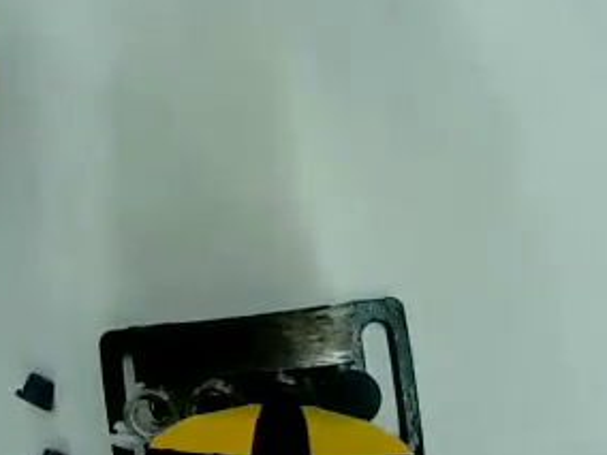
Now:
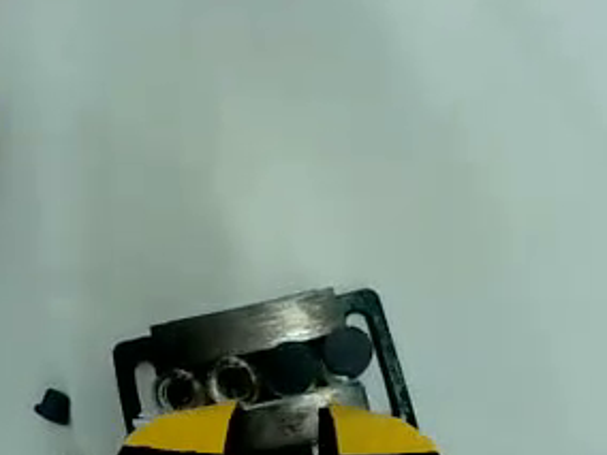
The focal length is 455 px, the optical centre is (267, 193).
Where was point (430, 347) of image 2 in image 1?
[454, 374]
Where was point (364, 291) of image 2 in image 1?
[387, 299]
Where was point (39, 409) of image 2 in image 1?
[21, 393]
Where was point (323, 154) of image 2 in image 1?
[360, 135]
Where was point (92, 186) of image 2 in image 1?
[96, 156]
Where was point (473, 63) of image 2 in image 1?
[543, 38]
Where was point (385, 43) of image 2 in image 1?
[444, 5]
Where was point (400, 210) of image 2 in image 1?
[442, 210]
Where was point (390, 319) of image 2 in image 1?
[413, 338]
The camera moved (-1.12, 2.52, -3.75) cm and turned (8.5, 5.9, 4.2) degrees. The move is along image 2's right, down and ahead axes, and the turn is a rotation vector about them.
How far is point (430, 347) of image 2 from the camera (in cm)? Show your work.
In image 1: (454, 374)
Lens distortion: too large to triangulate
Depth ≈ 22.1 cm
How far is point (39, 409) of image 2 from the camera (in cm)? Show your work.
In image 1: (21, 393)
Lens distortion: too large to triangulate
Depth ≈ 19.0 cm
